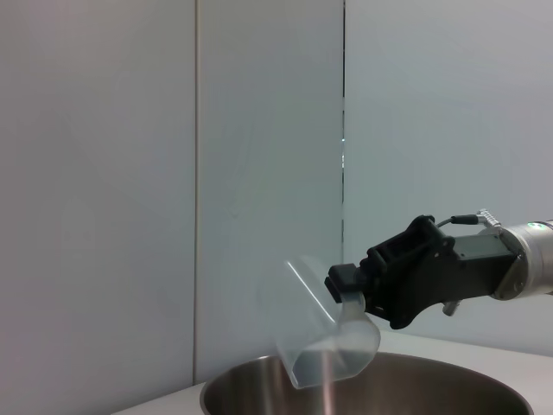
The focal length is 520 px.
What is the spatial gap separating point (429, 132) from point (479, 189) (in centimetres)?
12.7

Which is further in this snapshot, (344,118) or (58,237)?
(344,118)

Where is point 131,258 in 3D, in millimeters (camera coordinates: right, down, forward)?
(-154, 55, 587)

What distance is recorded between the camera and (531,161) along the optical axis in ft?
2.611

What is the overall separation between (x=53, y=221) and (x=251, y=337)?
0.353 m

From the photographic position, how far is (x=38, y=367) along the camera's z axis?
19.82 inches

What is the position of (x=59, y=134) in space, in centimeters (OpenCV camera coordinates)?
(-20.5, -7.3, 51.5)

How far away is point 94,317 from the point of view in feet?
1.806

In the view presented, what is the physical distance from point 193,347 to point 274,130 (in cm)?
34.3

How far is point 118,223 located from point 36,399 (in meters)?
0.188

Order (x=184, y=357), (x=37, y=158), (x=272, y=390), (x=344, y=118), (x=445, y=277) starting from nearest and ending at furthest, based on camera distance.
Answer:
1. (x=445, y=277)
2. (x=272, y=390)
3. (x=37, y=158)
4. (x=184, y=357)
5. (x=344, y=118)

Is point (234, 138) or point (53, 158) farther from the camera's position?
point (234, 138)

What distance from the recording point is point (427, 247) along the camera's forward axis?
0.364m

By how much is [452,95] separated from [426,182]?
5.81 inches

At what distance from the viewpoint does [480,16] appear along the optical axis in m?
0.840

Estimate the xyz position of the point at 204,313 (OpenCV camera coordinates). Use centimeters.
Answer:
(-8.6, 13.4, 68.2)

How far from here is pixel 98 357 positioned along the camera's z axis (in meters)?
0.555

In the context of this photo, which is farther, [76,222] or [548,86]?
[548,86]

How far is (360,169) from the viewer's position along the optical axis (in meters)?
0.965

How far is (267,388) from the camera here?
432 mm

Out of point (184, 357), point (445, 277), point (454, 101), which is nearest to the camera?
point (445, 277)

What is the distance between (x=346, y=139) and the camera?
3.227 ft

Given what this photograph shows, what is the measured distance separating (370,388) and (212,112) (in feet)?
1.327
